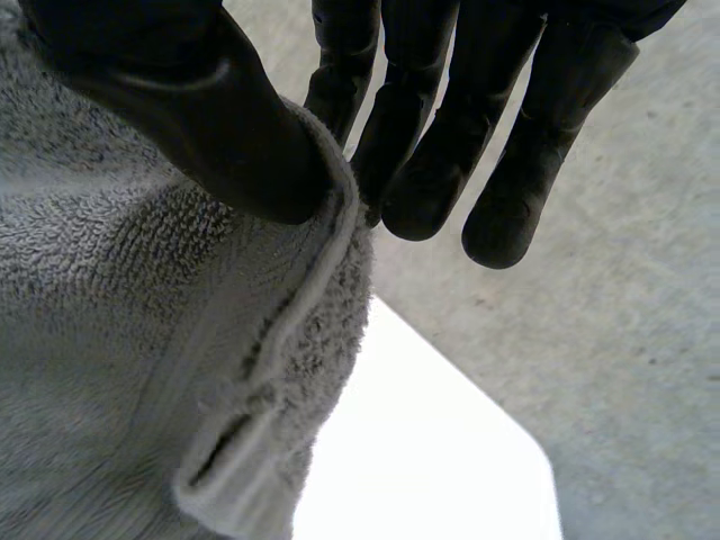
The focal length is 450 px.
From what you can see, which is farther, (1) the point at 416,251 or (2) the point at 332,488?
(1) the point at 416,251

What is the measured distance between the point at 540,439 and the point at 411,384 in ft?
0.90

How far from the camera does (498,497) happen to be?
0.50 m

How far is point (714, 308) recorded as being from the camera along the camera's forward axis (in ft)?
1.93

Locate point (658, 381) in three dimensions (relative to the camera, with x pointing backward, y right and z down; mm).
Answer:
(-628, 433, 165)

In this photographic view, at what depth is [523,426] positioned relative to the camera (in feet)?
2.30

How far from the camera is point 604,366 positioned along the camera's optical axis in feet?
2.12

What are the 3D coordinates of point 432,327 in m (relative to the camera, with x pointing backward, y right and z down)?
(-0.718, 0.124, 0.100)

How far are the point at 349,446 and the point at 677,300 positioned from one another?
0.50 meters

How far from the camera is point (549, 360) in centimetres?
67.1

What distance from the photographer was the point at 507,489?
1.737 ft

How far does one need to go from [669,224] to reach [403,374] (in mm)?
408

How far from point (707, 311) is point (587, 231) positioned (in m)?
0.19

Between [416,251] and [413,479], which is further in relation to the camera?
[416,251]

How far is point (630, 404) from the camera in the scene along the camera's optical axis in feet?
2.12

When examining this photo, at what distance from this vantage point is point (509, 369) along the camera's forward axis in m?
0.69

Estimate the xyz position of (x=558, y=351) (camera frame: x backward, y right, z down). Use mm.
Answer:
(-664, 305, 128)

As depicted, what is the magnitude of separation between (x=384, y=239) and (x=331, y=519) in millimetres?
450

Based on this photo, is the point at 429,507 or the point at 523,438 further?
the point at 523,438

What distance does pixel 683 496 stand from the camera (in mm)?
647

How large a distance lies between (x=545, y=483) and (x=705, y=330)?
0.30m
